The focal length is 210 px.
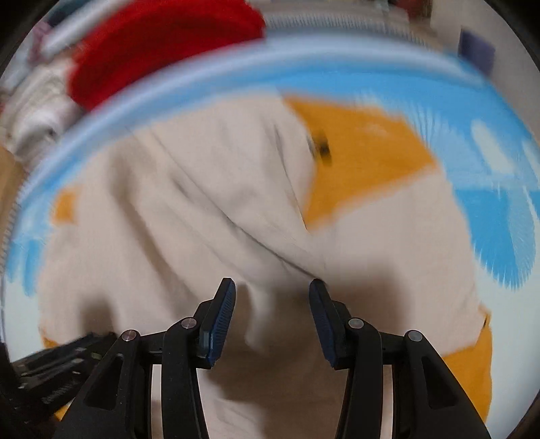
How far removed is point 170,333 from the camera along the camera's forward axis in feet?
0.22

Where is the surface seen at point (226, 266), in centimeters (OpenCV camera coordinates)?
(-2.9, 2.4, 13.0)

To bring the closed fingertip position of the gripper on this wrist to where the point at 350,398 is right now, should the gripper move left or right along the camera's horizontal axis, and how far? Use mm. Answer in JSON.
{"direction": "right", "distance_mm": 21}

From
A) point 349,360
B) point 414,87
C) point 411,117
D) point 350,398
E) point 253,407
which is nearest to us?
point 350,398

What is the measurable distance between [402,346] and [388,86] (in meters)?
0.38

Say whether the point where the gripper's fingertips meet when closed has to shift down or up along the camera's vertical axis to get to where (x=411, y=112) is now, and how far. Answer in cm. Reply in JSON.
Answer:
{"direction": "up", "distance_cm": 21.1}

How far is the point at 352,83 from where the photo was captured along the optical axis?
261 mm

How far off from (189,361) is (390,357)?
7.5 centimetres

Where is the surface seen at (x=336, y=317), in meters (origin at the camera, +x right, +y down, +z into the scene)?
(0.027, 0.037, 0.079)

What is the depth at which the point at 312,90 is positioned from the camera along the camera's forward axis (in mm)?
250

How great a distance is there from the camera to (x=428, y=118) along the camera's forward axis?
0.22m

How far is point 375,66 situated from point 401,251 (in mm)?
412

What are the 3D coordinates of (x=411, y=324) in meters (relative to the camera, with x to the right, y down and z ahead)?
(0.093, 0.063, 0.104)

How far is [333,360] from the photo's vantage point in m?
0.06

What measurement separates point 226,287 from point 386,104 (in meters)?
0.31

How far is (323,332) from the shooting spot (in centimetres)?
7.9

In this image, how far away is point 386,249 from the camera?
0.13 meters

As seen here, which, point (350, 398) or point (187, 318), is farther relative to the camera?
point (187, 318)

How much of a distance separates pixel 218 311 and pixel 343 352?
5.4cm

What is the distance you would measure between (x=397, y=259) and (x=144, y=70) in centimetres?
61.4

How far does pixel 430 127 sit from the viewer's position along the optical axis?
0.687 ft

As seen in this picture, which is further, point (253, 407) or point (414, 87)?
point (414, 87)

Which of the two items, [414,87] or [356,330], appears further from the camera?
[414,87]

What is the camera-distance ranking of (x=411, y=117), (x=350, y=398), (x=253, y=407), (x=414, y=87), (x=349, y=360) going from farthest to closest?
(x=414, y=87) > (x=411, y=117) > (x=253, y=407) > (x=349, y=360) > (x=350, y=398)

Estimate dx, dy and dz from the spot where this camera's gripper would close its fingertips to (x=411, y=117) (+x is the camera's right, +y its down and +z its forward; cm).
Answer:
(20.3, -19.7, 9.0)

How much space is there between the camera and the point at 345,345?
0.07 meters

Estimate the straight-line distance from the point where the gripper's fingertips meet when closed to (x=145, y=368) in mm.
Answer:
90
